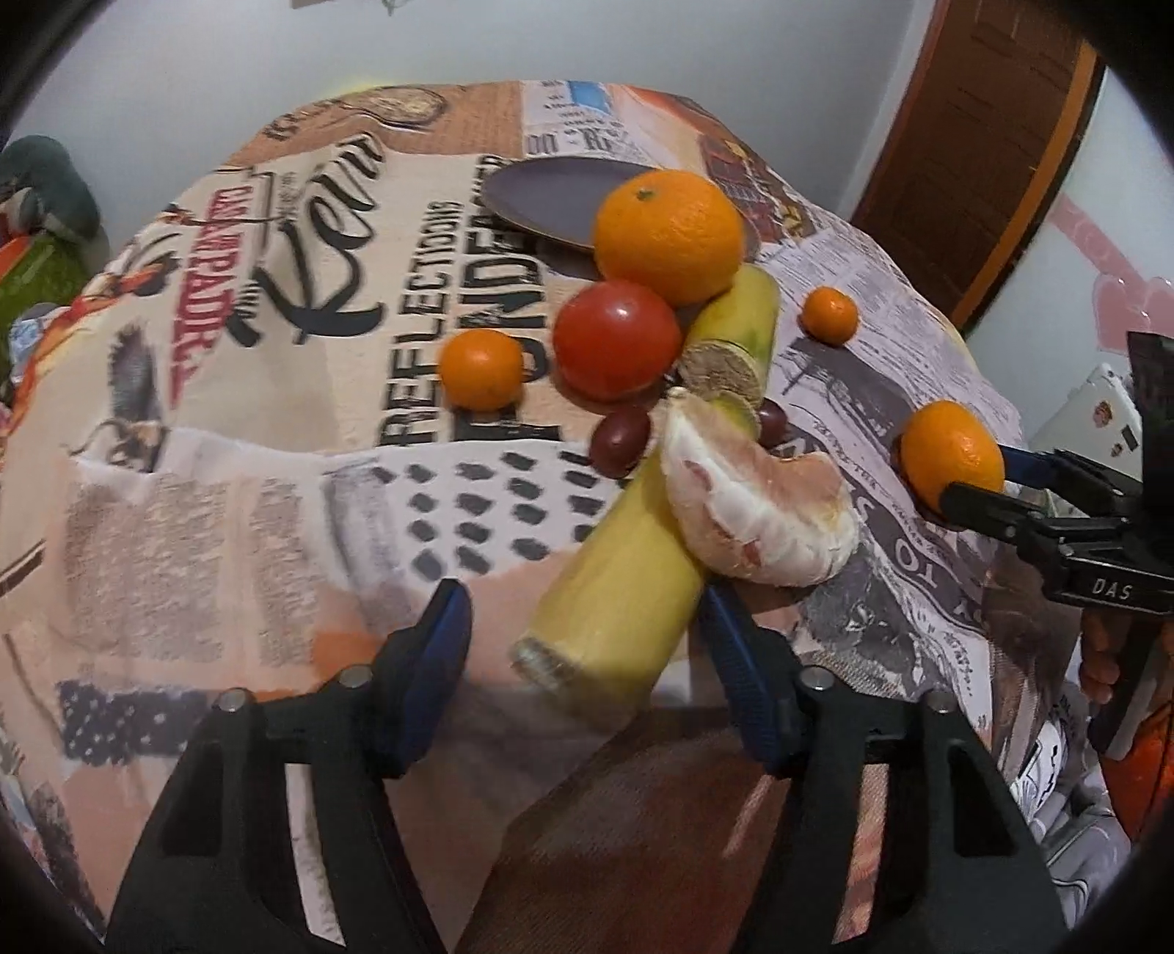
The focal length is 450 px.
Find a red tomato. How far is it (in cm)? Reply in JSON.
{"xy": [617, 336], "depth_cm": 15.6}
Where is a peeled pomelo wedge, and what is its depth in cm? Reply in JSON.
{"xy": [760, 518], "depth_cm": 9.7}
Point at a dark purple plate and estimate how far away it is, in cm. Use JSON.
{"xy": [556, 197], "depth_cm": 27.9}
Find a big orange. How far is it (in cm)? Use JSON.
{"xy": [947, 445], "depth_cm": 15.6}
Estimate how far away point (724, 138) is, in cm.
43.3
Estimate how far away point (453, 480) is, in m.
0.148
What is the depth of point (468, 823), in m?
0.079
